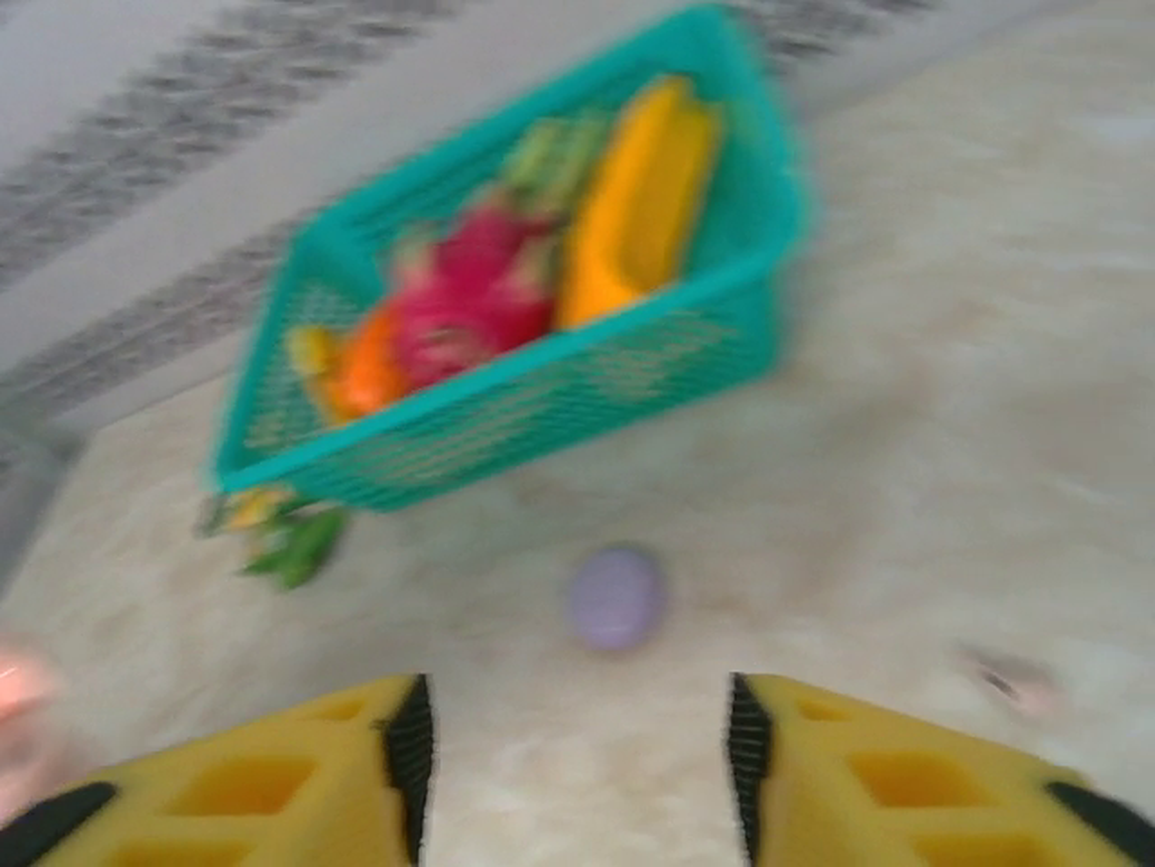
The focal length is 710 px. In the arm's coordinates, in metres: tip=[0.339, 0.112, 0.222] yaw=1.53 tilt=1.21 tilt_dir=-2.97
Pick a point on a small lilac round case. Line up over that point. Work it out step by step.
Small lilac round case: at (614, 598)
Spot straight below the gripper: below the image
Offset right in the image ≈ -0.083 m
Offset up in the image ≈ 0.124 m
Image right, in the arm's axes = (cos(yaw), sin(yaw)) = (cos(1.53), sin(1.53)) = (0.041, 0.999)
Image up, in the arm's axes = (-sin(yaw), cos(yaw)) = (-0.999, 0.041)
Move = offset right × image right + offset up × image up = -0.083 × (0.041, 0.999) + 0.124 × (-0.999, 0.041) = (-0.127, -0.078) m
Target = tip + move = (0.339, 0.112) + (-0.127, -0.078) = (0.212, 0.034) m
Length of the move = √((-0.127)² + (-0.078)²) = 0.149 m
Already lined up (within 0.02 m)? 0.149 ≥ 0.02, so no
